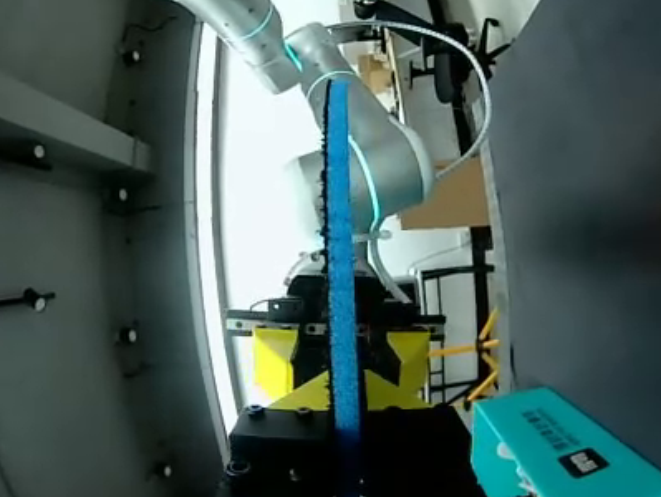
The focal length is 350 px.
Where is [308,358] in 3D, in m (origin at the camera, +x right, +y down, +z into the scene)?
(-0.014, 0.070, 0.213)

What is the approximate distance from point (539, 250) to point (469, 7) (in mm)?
2826

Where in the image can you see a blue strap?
(338, 249)

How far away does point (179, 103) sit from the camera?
3048mm

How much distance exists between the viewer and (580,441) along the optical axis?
1.112 feet

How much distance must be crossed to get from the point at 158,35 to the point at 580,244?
165.42 inches

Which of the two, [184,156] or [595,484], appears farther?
[184,156]

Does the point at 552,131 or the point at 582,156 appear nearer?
the point at 582,156

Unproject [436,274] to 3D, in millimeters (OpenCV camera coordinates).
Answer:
(907, 224, 2907)

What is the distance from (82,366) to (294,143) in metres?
2.774

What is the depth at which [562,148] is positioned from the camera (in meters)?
0.451

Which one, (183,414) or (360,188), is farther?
(183,414)

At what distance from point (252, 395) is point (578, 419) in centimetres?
344.6

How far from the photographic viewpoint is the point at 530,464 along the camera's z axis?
334 mm

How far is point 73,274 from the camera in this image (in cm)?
222.2

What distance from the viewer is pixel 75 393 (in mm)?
2014

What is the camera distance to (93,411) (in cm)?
216.3

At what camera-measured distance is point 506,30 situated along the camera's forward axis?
1828 millimetres
